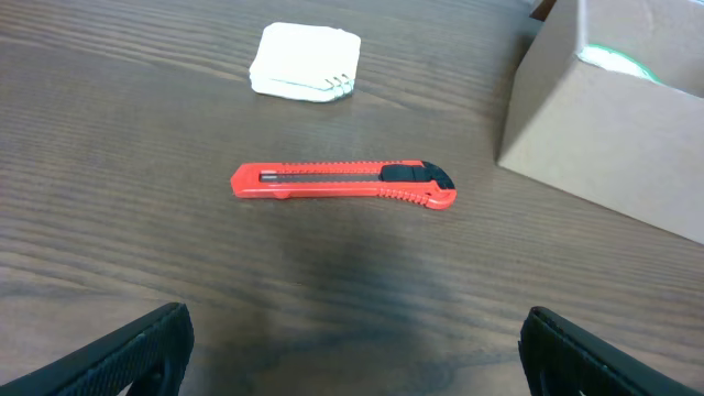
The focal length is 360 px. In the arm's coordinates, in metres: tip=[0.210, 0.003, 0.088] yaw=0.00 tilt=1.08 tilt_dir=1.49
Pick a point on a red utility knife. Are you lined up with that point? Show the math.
Red utility knife: at (414, 182)
Spot straight below the gripper: (325, 382)
Gap right in the picture ≈ 0.052 m
Gap up in the picture ≈ 0.120 m
Picture right, in the arm's axes = (cos(yaw), sin(yaw)) = (cos(0.00), sin(0.00)) = (1.000, 0.000)
Picture up, in the arm's axes = (-sin(yaw), cos(yaw)) = (0.000, 1.000)
Move = gap right × picture right + gap up × picture up = 0.052 × (1.000, 0.000) + 0.120 × (0.000, 1.000) = (0.052, 0.120) m
New position = tip + move = (0.210, 0.003) + (0.052, 0.120) = (0.262, 0.123) m
Distance to move = √(0.052² + 0.120²) = 0.131 m
Lined up (within 0.02 m)? 0.131 ≥ 0.02, so no
